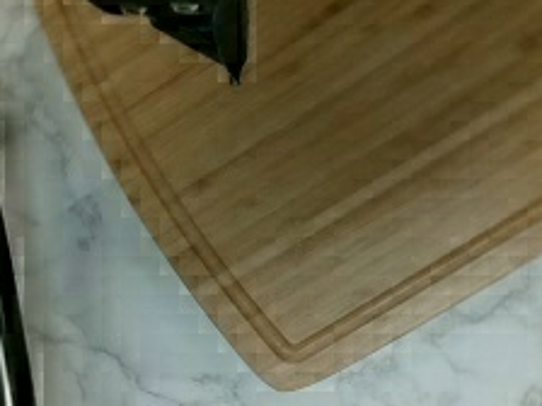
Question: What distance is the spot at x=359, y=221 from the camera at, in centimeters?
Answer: 39.8

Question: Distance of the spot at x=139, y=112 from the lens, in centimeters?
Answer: 42.7

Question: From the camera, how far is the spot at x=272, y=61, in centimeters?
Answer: 41.7

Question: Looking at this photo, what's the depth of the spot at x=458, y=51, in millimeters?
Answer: 401

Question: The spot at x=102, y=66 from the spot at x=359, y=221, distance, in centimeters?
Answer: 17.3

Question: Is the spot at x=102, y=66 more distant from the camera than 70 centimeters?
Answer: No

